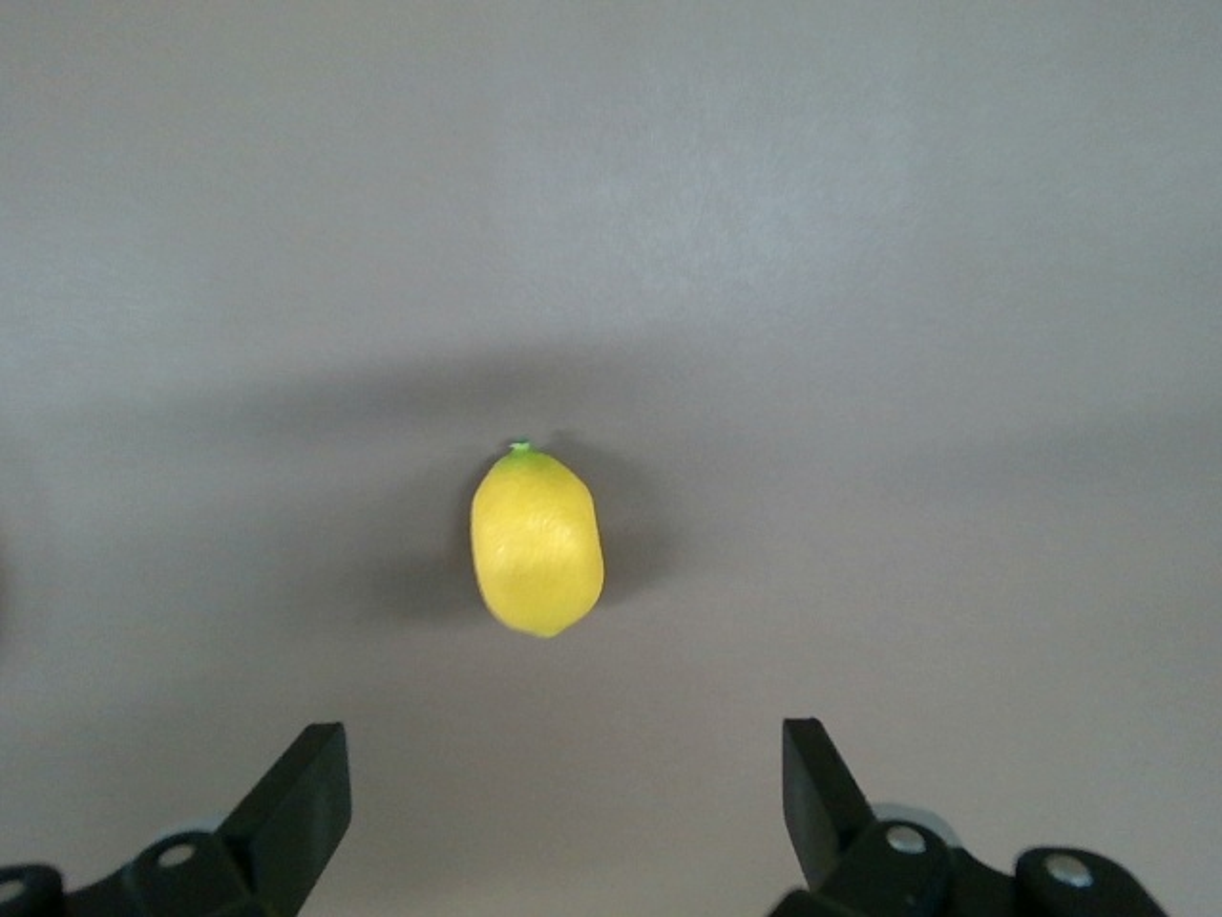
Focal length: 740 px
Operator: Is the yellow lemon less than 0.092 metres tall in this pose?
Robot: yes
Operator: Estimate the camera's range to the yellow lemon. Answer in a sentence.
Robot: The range from the camera to the yellow lemon is 0.331 metres.
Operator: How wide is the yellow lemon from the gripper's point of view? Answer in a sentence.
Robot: To fit around the yellow lemon, the fingers should spread 0.058 metres.
